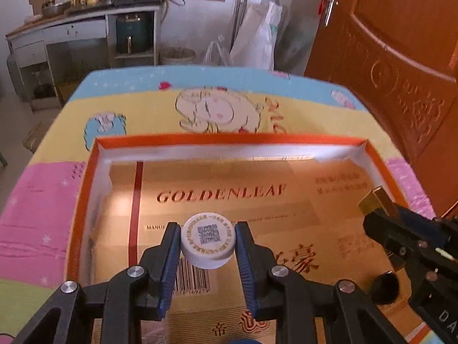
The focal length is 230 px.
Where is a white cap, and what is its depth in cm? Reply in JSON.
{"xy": [207, 236], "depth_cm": 11.3}
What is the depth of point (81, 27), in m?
1.060
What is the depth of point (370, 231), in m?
0.117
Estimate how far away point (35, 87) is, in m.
1.367
